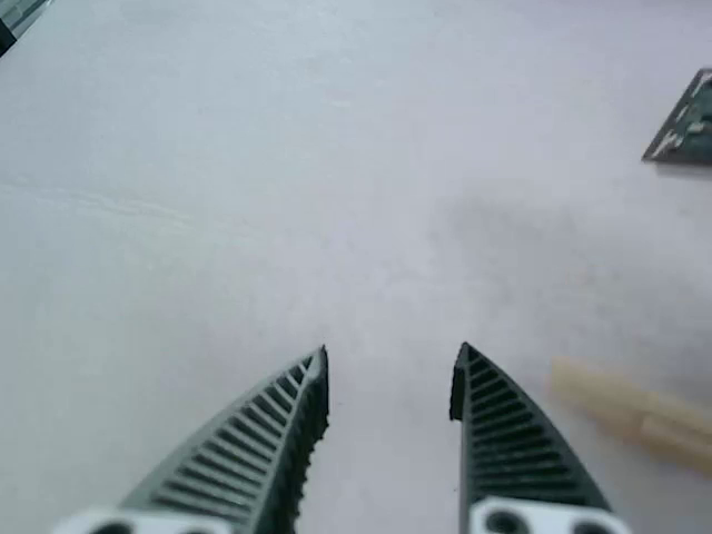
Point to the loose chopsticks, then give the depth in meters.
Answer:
(624, 399), 0.188 meters

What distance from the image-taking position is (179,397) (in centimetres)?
20.9

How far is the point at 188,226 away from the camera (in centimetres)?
24.7

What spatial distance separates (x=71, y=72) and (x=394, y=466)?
0.957 feet

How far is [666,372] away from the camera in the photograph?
0.625ft

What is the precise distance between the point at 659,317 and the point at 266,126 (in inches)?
7.99

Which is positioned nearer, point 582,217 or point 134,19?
point 582,217

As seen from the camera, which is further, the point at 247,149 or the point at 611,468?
the point at 247,149

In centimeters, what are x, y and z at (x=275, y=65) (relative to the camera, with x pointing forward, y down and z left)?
(29.0, -11.2, 3.9)

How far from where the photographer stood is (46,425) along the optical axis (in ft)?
0.690

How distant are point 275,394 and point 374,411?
9.0 cm

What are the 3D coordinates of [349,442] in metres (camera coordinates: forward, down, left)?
(0.193, 0.069, -0.002)

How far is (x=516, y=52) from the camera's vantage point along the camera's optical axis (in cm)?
27.2

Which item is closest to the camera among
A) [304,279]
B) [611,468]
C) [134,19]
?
[611,468]

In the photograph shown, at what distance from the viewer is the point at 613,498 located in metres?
0.174

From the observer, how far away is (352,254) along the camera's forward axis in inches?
9.02

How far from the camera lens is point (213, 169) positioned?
0.261 metres

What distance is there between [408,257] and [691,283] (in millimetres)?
113
